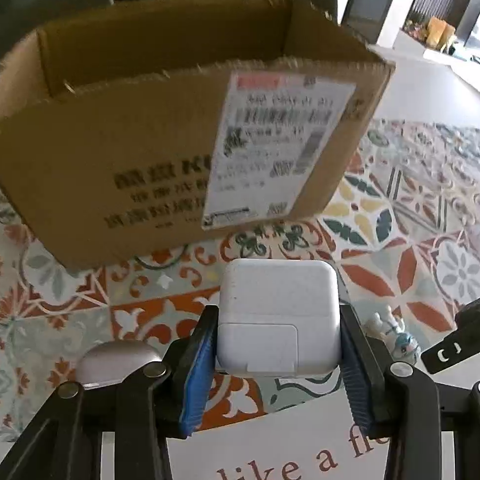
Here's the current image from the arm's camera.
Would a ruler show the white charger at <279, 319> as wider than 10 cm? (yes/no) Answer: No
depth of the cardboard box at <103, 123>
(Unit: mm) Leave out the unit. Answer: 115
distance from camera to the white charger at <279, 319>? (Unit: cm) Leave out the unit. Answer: 10.3
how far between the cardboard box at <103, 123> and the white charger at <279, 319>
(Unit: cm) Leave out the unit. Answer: 11.4
